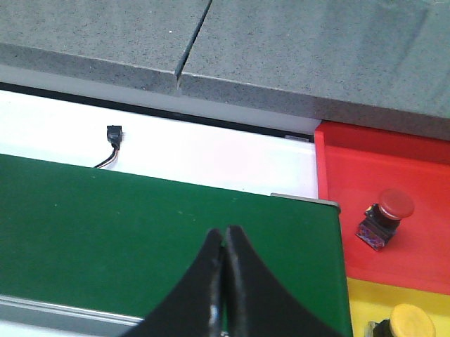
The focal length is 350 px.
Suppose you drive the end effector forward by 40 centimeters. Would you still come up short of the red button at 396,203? no
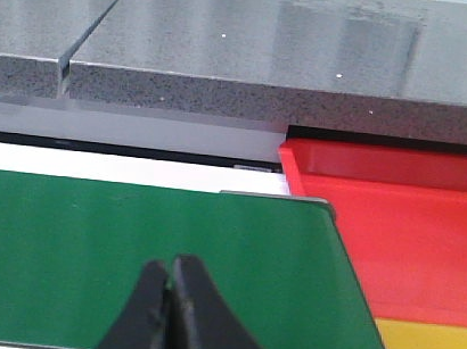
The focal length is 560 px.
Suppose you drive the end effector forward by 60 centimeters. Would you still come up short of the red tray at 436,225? no
